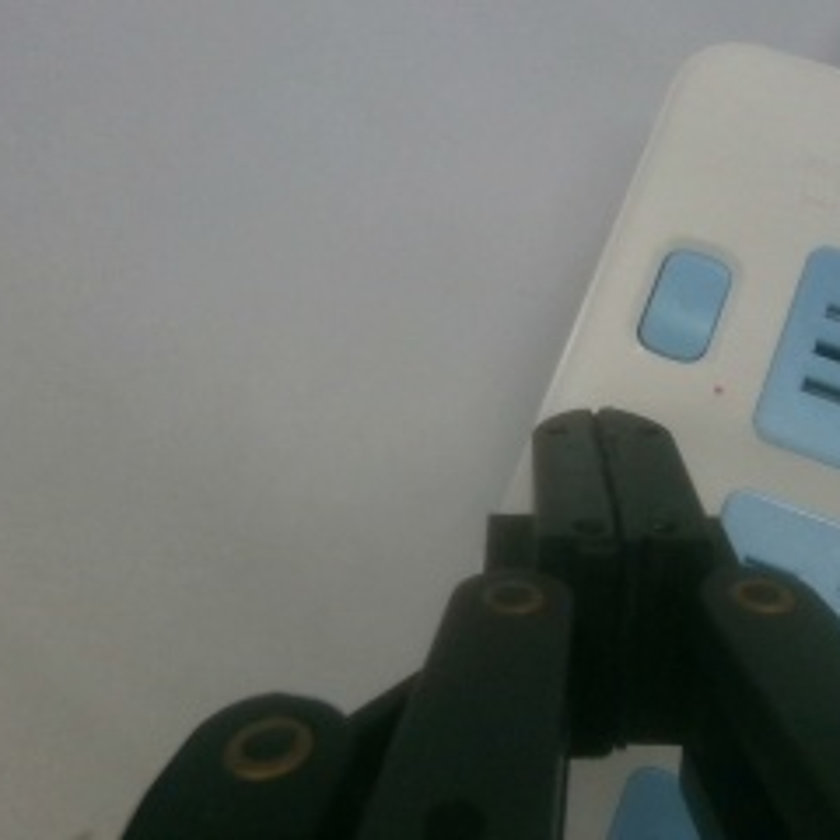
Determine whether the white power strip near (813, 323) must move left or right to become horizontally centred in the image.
left

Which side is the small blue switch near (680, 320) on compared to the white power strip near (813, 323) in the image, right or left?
left

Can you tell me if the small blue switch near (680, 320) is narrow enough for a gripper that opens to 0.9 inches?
yes

